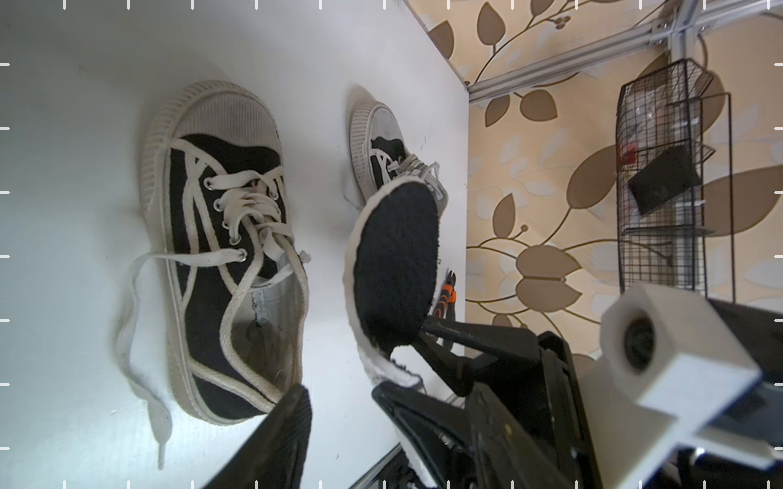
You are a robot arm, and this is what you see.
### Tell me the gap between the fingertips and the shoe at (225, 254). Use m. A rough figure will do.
0.14 metres

